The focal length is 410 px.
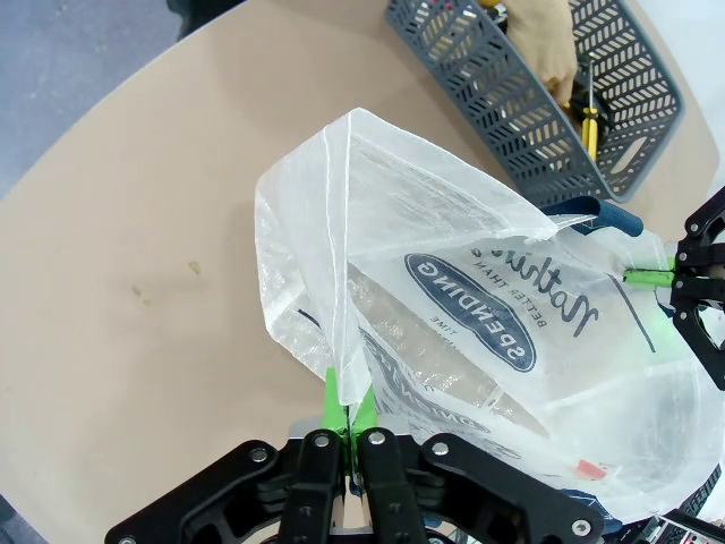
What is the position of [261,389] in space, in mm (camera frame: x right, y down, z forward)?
(-93, 103, 362)

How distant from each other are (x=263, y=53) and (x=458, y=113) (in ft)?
0.68

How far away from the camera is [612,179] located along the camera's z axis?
1.002 ft

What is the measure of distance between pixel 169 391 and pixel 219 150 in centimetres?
22.6

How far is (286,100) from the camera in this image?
0.36 metres

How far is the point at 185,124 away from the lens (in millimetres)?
337

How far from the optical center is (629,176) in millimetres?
283

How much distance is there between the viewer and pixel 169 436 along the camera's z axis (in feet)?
1.12

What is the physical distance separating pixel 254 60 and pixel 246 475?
1.227 feet

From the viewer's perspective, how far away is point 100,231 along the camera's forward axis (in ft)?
1.05

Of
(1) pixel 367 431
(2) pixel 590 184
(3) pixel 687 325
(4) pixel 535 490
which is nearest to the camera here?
(4) pixel 535 490

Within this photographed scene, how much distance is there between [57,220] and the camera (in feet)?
1.01

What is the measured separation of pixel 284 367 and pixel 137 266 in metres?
0.16

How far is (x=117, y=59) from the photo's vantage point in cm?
107.4

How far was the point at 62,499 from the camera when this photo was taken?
309mm

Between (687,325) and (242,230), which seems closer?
(687,325)

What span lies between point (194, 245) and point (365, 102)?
0.21 meters

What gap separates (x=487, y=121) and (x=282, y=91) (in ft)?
0.65

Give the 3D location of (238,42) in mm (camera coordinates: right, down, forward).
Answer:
(-121, -230, 344)

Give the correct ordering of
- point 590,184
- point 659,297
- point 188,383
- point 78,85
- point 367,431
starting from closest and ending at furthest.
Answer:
point 367,431
point 659,297
point 590,184
point 188,383
point 78,85

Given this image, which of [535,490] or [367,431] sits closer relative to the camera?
[535,490]

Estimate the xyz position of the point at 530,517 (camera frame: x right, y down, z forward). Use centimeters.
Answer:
(3.5, 4.9, 6.9)

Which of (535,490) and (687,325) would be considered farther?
(687,325)
